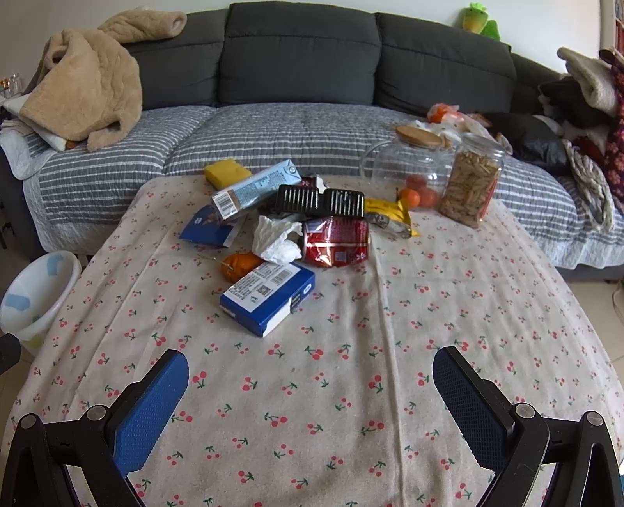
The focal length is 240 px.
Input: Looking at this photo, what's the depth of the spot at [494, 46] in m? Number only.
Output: 0.800
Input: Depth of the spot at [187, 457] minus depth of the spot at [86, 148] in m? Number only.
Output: -0.379
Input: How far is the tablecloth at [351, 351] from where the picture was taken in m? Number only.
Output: 0.260
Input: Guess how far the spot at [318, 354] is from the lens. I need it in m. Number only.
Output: 0.255
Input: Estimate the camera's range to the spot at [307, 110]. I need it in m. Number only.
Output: 0.788
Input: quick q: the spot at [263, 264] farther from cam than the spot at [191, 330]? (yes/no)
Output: yes
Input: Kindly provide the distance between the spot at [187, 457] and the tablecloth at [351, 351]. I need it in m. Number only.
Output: 0.174
